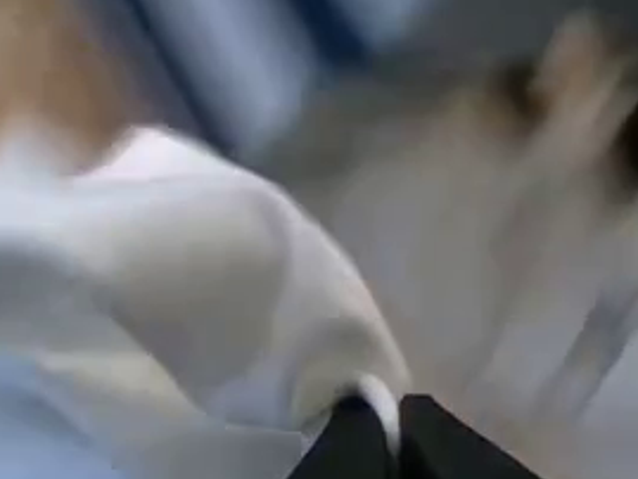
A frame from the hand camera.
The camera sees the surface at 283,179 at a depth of 0.517 meters.
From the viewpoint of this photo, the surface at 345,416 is 0.094 meters away.
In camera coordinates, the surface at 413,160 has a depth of 0.532 meters.
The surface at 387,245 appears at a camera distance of 0.517 meters.
